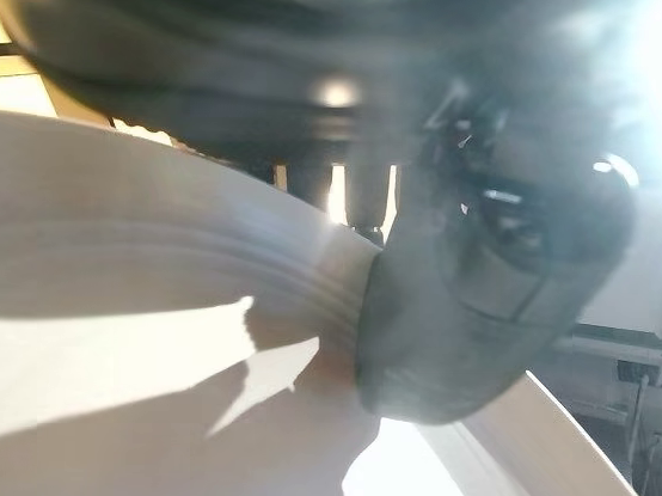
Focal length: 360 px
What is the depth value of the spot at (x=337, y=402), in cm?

9.6

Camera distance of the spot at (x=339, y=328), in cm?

10.1

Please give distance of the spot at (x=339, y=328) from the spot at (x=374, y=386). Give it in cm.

2.0

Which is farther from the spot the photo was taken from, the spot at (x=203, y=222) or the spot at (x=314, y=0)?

spot at (x=203, y=222)

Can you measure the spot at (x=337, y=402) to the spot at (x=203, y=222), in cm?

6.1

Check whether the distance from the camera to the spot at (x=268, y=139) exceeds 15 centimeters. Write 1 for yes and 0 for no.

0

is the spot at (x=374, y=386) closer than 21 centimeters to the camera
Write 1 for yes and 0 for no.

1

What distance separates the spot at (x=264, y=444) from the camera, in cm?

9.1

